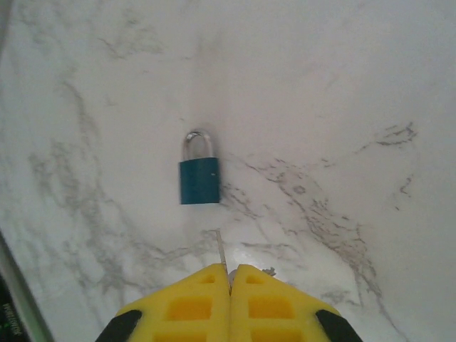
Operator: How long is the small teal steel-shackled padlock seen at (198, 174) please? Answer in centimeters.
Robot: About 4.3 centimetres.
